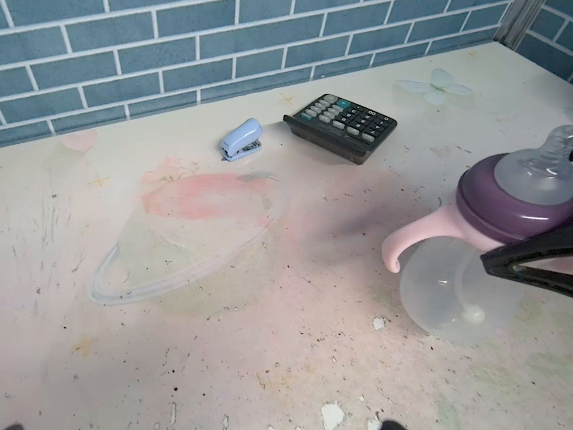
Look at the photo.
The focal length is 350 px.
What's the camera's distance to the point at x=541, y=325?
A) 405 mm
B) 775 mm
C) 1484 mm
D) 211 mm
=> A)
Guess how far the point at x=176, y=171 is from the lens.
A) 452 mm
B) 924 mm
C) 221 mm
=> A)
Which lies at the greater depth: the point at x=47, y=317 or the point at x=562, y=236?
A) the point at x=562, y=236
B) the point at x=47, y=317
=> B)
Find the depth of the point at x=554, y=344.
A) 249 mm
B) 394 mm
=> B)
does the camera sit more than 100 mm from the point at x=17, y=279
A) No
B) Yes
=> B)
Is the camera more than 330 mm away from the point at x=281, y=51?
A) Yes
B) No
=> A)
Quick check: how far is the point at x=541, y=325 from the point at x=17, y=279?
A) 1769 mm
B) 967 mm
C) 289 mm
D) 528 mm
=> D)
